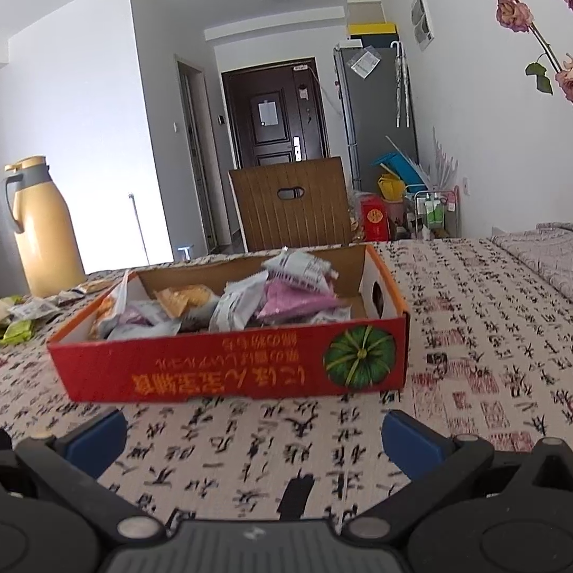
Tip to tip, the white snack packet located at x=302, y=271 measures about 0.053 m.
Edge to edge, the white snack packet located at x=302, y=271 spans 0.031 m.
Along the camera's viewing axis, the white snack packet located at x=302, y=271 is 0.331 m out.
The z-distance from the camera to the shallow red cardboard box is 0.304 m.
The white snack packet located at x=302, y=271 and the shallow red cardboard box located at x=282, y=362 are 0.081 m apart.
